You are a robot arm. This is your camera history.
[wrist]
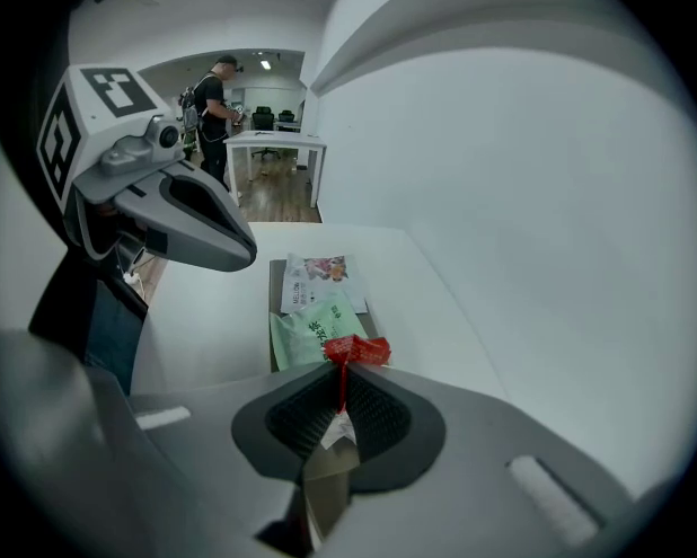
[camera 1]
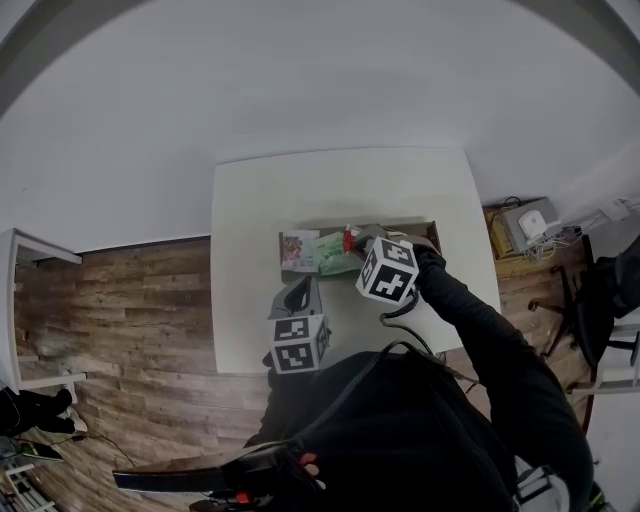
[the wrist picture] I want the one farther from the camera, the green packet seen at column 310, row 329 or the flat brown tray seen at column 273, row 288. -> Farther: the flat brown tray
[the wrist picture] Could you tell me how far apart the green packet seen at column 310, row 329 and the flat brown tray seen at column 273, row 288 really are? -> My estimate is 2.8 in.
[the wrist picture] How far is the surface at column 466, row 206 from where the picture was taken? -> That's 12.6 in.
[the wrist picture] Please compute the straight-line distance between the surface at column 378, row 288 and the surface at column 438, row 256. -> Around 8.2 in, point to point.
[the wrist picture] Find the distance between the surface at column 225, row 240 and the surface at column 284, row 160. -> It comes to 158.2 in.
